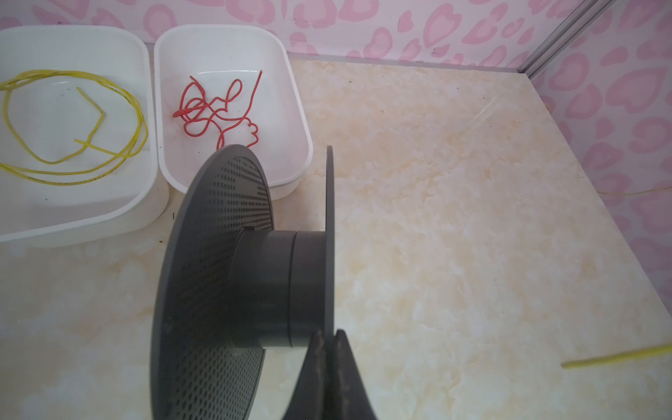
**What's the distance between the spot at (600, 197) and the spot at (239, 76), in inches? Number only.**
29.4

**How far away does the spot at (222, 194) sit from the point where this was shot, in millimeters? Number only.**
110

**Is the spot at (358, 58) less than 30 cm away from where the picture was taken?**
no

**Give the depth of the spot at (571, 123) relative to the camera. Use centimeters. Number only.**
53.3

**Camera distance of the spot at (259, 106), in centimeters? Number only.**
36.5

